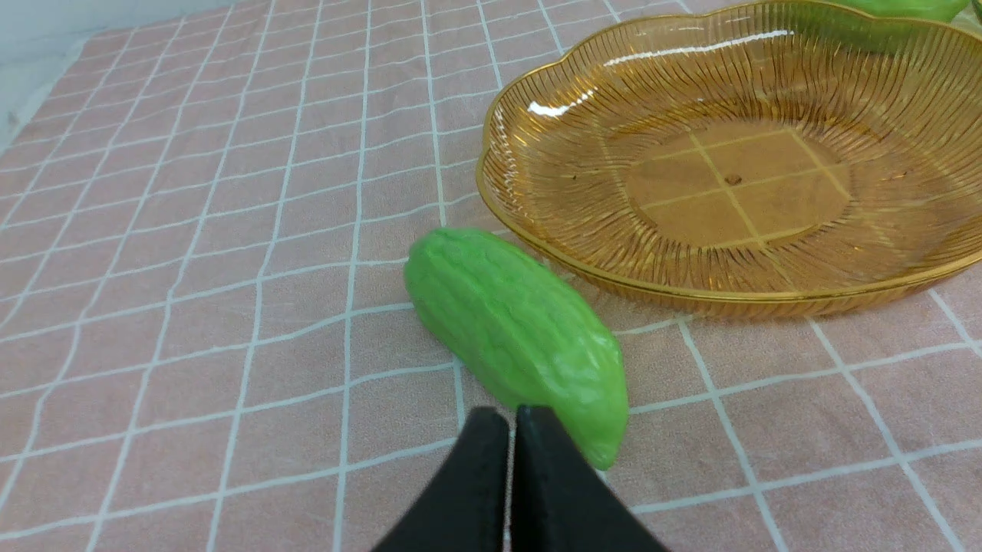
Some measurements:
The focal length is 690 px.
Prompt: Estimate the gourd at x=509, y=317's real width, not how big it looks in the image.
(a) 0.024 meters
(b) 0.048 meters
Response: (b) 0.048 meters

